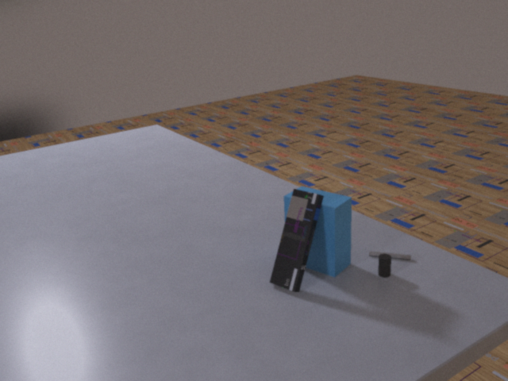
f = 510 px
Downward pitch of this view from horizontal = 22°
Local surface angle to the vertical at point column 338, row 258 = 0°
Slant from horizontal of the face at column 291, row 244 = 61°
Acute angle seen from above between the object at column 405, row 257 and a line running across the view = 18°
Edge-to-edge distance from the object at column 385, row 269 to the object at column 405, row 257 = 0.038 meters
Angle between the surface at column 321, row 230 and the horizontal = 90°
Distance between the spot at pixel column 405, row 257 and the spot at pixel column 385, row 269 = 0.062 meters
